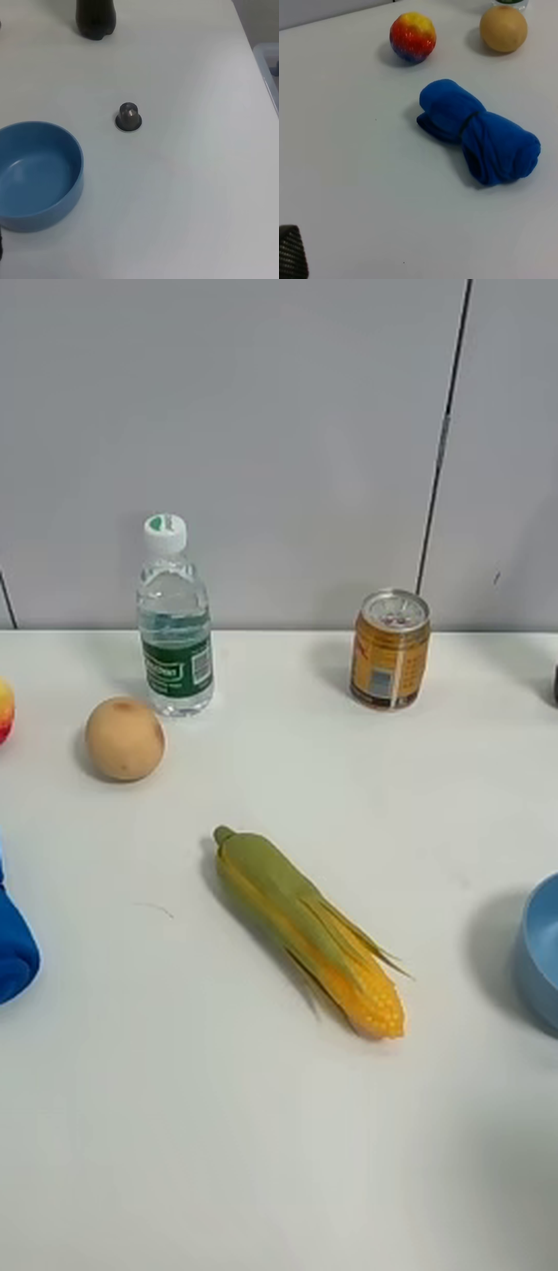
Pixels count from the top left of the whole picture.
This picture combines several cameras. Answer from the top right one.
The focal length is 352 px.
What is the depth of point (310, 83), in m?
0.56
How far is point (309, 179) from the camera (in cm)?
45.2
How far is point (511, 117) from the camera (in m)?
0.48
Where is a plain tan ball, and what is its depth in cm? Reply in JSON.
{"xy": [503, 27], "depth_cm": 51.3}
